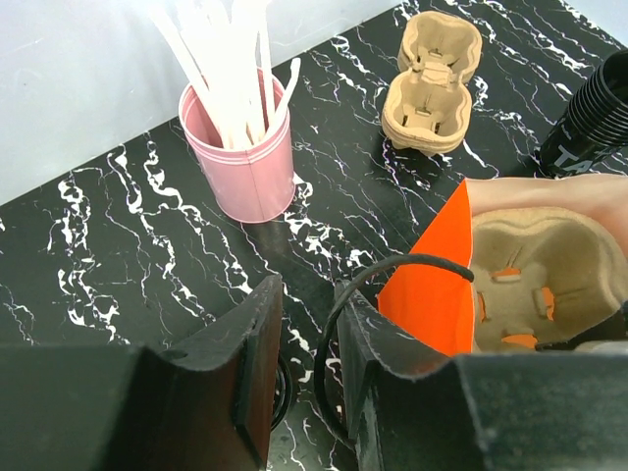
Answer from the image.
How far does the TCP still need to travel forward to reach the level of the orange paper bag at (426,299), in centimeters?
4.6
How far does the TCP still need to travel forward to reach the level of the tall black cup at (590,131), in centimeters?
28.7
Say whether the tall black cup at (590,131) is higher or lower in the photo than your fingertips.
Higher
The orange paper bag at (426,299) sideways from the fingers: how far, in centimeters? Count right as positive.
7.2
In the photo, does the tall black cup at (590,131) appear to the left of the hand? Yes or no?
No
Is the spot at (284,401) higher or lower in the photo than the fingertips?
Lower
